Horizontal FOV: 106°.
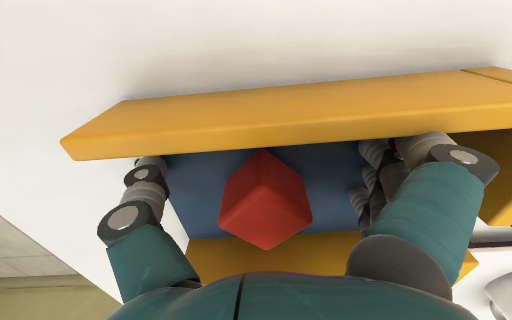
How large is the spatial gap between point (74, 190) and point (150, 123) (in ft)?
0.473

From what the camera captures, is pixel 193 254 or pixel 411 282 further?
pixel 193 254

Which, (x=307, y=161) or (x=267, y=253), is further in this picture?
(x=267, y=253)

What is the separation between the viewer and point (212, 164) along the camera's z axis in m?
0.146

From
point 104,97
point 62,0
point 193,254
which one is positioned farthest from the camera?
point 193,254

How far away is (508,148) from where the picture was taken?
0.090 metres

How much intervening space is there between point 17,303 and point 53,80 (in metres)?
3.007

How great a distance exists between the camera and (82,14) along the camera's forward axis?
0.096 metres

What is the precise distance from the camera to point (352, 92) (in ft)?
0.313

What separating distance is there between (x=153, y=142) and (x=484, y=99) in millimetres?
134

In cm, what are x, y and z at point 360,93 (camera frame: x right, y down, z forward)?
(5.0, -3.2, 9.3)

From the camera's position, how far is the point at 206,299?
3.5 centimetres

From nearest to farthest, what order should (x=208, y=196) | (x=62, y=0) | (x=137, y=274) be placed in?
(x=137, y=274) → (x=62, y=0) → (x=208, y=196)

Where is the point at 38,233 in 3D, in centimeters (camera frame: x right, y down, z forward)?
(-23.2, 7.8, 20.7)

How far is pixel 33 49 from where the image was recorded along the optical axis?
0.105 m

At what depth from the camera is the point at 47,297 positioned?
1813mm

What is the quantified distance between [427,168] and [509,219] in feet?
0.273

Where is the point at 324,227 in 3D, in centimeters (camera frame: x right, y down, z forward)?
(6.8, 6.7, 19.3)

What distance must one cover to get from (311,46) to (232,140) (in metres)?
0.070

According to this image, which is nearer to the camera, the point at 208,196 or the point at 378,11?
the point at 378,11

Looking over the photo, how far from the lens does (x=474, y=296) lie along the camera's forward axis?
253 mm

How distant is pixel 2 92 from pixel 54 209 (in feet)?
0.377

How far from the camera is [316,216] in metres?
0.182
